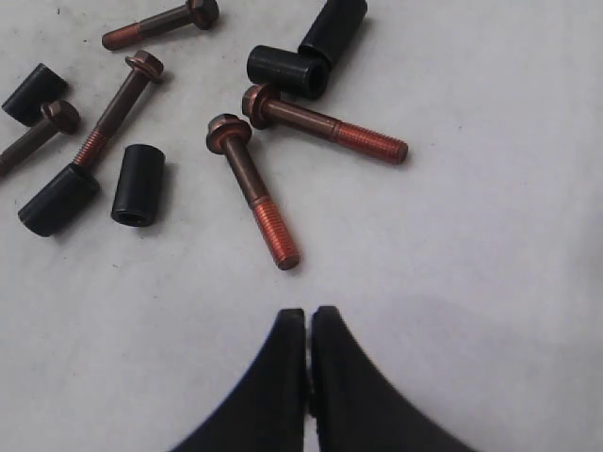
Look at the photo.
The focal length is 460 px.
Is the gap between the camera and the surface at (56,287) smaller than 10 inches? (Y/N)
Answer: Y
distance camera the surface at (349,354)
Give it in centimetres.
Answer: 9.0 centimetres
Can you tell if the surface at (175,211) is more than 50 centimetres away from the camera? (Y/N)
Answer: N
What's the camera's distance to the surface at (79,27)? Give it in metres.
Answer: 0.286 metres
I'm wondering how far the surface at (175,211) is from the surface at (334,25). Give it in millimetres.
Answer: 106 millimetres
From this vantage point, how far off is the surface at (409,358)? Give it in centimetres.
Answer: 14.8 centimetres
